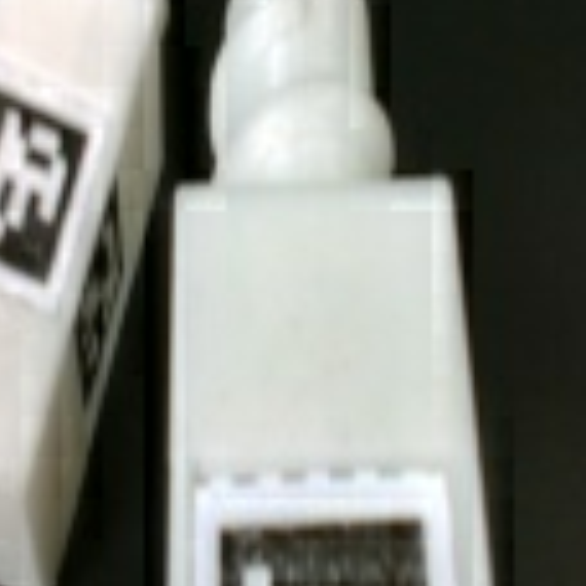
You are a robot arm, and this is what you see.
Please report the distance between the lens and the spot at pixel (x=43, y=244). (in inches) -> 5.5 in
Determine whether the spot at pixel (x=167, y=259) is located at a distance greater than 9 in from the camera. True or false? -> False
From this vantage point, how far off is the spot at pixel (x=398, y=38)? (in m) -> 0.204 m
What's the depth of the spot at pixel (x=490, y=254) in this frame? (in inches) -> 7.4 in
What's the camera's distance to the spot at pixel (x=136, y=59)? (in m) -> 0.154 m
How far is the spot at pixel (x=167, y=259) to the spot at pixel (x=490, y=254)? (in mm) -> 74 mm
